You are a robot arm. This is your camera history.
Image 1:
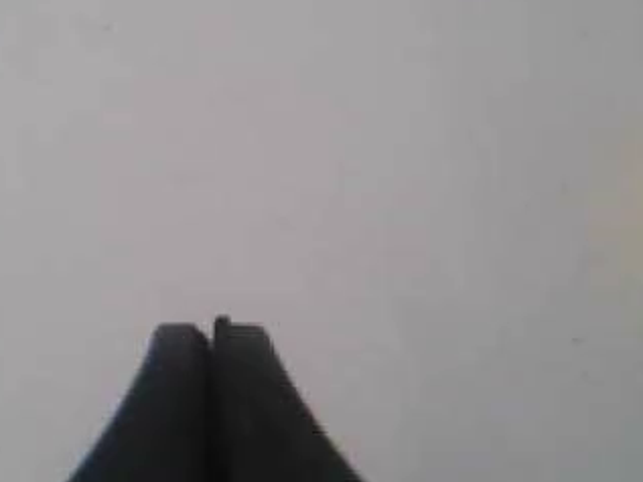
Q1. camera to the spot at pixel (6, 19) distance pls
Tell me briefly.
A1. 30.3 cm or so.

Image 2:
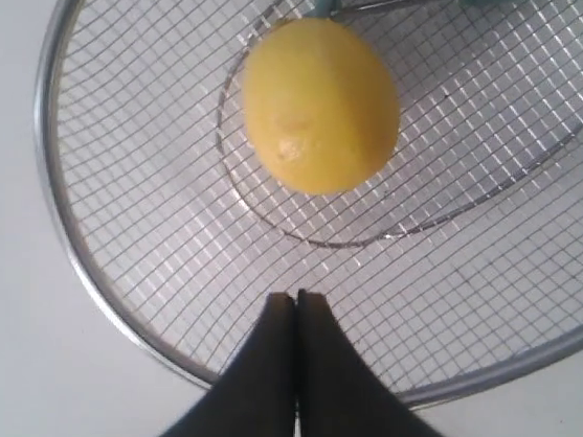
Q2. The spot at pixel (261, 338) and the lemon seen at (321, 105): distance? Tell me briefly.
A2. Just about 8.9 cm.

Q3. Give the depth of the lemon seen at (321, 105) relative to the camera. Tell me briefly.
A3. Maybe 16.1 cm.

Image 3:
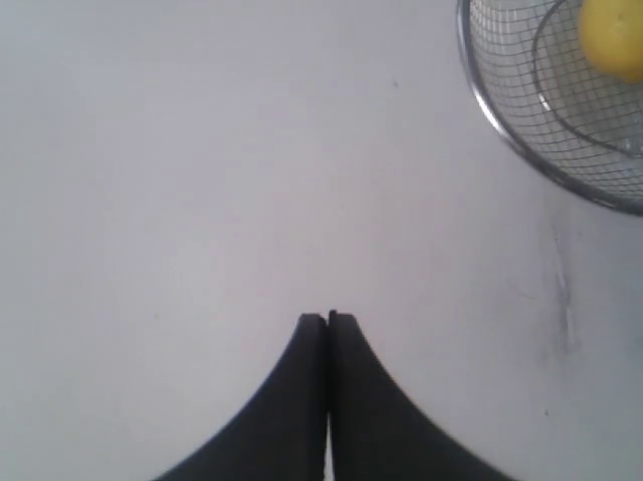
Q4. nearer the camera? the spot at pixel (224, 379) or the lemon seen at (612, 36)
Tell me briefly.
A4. The lemon seen at (612, 36) is nearer.

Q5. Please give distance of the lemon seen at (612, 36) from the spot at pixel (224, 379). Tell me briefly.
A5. The distance is about 27.3 cm.

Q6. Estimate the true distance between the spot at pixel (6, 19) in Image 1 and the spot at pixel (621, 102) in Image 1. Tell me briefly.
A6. It comes to 18.5 cm.

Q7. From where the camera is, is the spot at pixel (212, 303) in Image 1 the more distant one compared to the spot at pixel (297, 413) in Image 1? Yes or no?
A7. Yes.

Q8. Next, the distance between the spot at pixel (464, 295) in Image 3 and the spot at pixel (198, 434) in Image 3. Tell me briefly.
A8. The distance is about 17.3 cm.

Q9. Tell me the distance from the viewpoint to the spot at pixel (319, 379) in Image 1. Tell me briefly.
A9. Its depth is about 23.3 cm.

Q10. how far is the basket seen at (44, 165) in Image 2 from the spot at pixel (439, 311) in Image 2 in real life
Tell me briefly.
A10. I'd say 17.8 cm.

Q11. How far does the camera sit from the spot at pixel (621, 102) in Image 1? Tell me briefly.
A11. Depth: 28.5 cm.

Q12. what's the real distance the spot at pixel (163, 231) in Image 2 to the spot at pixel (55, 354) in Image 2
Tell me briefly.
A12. ~7.8 cm

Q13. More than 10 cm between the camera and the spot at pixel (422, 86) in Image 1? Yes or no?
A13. Yes.

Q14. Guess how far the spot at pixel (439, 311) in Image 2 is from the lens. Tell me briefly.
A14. It's about 24.4 cm away.

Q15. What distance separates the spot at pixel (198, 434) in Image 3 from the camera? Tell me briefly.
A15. That's 28.8 cm.

